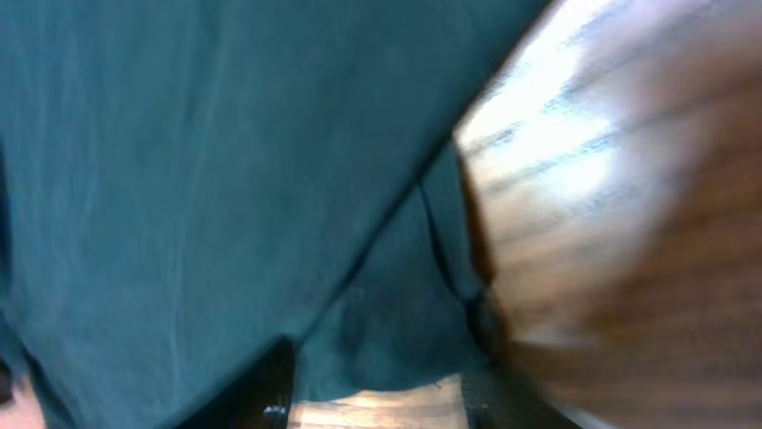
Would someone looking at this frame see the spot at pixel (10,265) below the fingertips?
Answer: no
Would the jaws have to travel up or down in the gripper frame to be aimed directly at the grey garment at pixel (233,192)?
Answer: up
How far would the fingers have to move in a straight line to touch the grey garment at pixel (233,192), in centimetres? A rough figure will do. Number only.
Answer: 7
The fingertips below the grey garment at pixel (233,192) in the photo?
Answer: yes
